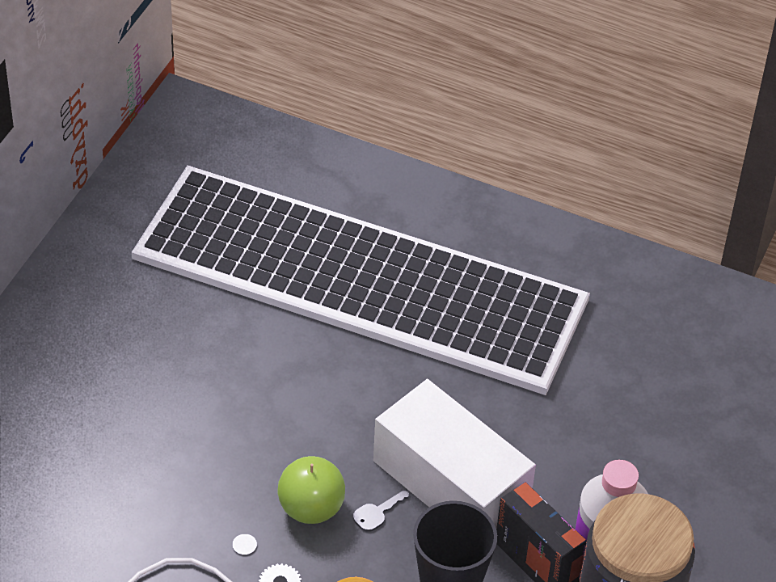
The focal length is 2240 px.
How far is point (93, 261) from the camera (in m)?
2.216
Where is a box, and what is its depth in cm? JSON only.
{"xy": [539, 537], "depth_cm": 193.7}
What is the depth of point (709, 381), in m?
2.144
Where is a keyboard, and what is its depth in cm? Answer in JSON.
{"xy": [364, 278], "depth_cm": 219.1}
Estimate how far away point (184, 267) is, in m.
2.197
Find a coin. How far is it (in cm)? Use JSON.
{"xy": [244, 544], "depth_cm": 200.0}
